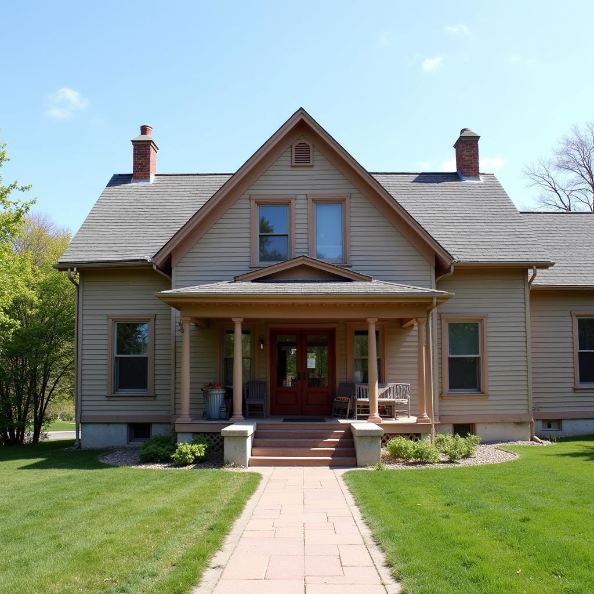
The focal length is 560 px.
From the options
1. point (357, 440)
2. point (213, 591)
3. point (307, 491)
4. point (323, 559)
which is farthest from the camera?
point (357, 440)

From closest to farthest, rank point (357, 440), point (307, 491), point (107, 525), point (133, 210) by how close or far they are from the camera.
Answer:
point (107, 525) → point (307, 491) → point (357, 440) → point (133, 210)

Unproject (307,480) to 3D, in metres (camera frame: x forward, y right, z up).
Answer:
(9.52, 0.17, -3.12)

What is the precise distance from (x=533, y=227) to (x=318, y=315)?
909cm

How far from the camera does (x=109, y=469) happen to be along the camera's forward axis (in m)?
10.7

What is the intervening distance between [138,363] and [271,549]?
9.55m

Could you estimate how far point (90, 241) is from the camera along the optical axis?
14805mm

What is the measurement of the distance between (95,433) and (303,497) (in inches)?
318

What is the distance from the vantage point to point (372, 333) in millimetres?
12008

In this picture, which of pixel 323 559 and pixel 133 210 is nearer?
pixel 323 559

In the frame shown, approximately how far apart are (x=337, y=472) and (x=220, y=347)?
498 cm

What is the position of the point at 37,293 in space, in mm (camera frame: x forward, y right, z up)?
(19422, -9021, 131)

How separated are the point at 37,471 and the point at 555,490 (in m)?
9.03

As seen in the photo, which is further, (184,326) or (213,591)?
(184,326)

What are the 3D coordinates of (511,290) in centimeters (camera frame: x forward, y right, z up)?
(1433, 552, 16)

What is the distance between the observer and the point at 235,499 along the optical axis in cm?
779

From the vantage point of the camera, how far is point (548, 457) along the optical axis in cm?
1090

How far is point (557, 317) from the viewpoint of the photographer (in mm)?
15023

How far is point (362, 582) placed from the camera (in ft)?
15.7

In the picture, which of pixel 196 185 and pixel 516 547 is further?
pixel 196 185

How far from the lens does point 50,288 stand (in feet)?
62.8

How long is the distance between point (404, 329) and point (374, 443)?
13.1 ft

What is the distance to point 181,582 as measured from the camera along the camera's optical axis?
4.70 m
